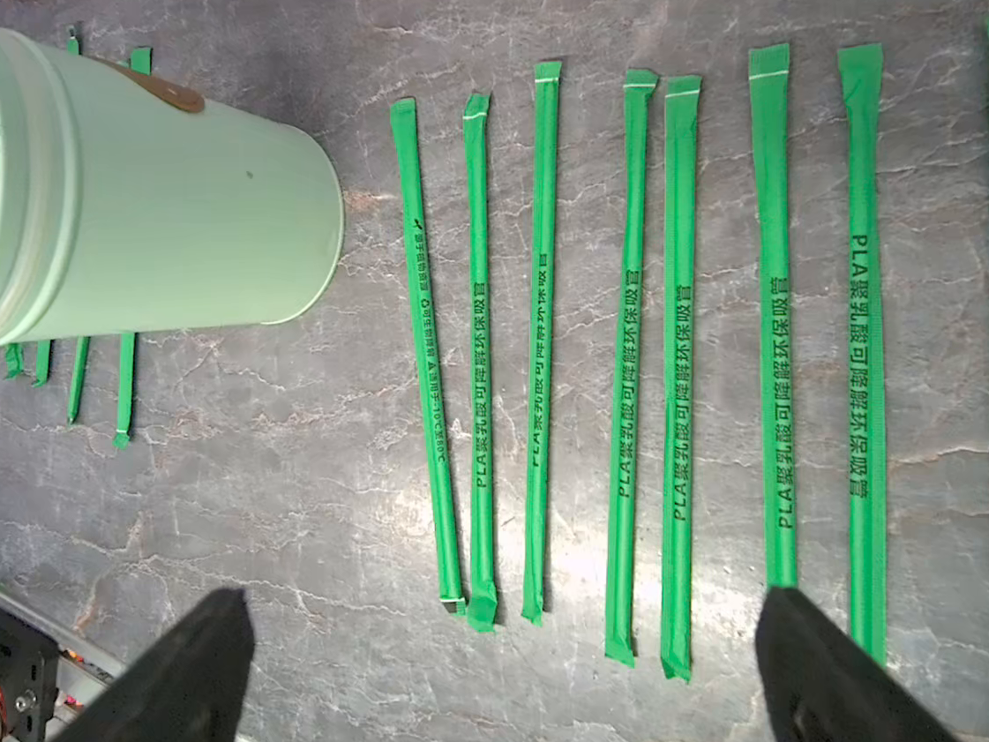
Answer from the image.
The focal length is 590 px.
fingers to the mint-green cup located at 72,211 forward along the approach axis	11.8 centimetres
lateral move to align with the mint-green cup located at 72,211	Left 13.9 centimetres
